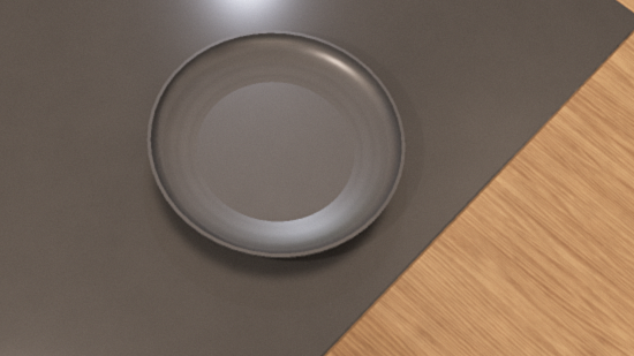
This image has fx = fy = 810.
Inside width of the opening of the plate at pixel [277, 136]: 26cm
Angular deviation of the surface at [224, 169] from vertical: 90°
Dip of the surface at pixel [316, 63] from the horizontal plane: 24°
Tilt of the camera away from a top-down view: 27°
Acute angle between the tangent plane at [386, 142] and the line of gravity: 61°
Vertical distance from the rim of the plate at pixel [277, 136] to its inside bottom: 3cm
